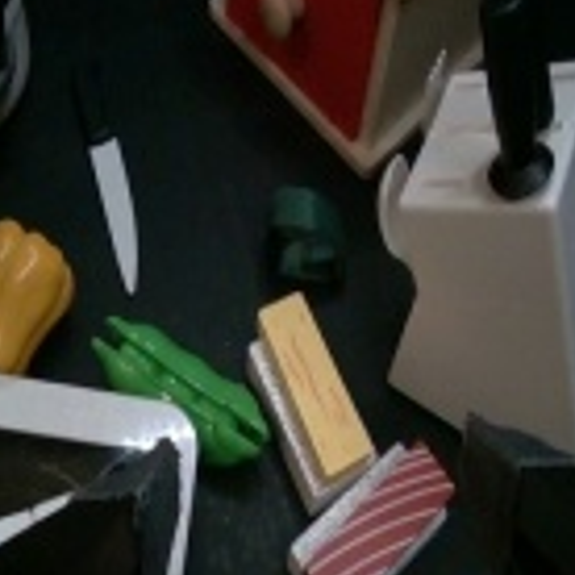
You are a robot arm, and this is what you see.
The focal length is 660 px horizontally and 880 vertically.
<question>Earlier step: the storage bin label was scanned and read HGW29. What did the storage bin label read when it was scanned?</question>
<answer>It read HGW29.</answer>
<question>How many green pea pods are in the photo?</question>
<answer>There is one green pea pod.</answer>
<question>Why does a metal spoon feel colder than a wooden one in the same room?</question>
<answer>Metal conducts heat away from your hand faster than wood does.</answer>
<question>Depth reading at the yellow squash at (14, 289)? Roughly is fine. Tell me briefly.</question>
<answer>Depth: 32 centimetres.</answer>
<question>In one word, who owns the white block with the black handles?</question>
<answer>Unknown</answer>
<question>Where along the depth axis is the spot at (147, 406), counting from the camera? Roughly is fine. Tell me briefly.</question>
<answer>Maybe 31 centimetres.</answer>
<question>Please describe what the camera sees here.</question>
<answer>Several toy-like food items and a knife lie on a dark surface, including a green pea pod, a yellow pepper-like vegetable and some small blocks. A white block with black handles stands on the right, and a red and wooden object is at the top. Dark gripper fingers show at the bottom corners.</answer>
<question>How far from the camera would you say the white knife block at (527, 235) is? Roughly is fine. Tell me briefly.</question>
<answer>Looks like 27 centimetres.</answer>
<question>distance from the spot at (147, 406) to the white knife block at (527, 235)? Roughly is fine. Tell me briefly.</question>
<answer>They're about 18 centimetres apart.</answer>
